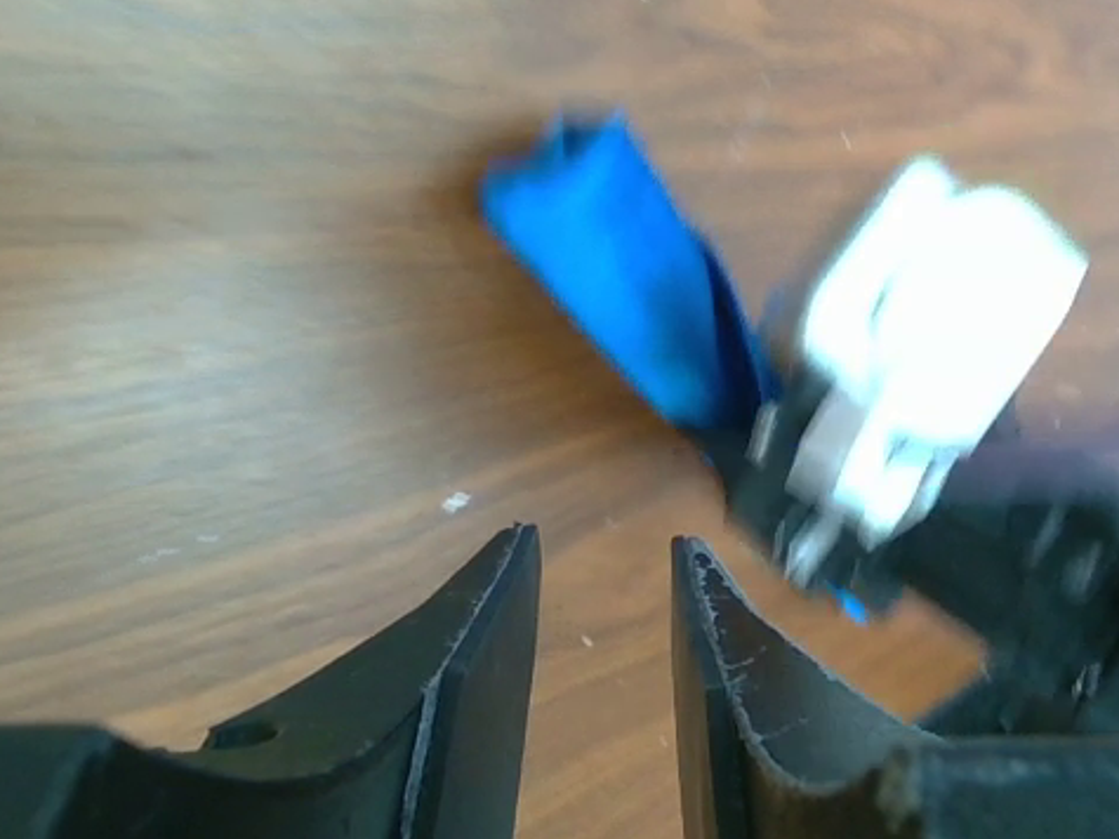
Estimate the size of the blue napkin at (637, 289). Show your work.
True size ≈ 11.3 cm
Edge pixels: (538, 145), (731, 427)
Size in pixels = sqrt((731 - 538)^2 + (427 - 145)^2) = 342 px
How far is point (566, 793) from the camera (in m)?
0.358
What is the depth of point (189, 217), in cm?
21.6
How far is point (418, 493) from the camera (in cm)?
27.8
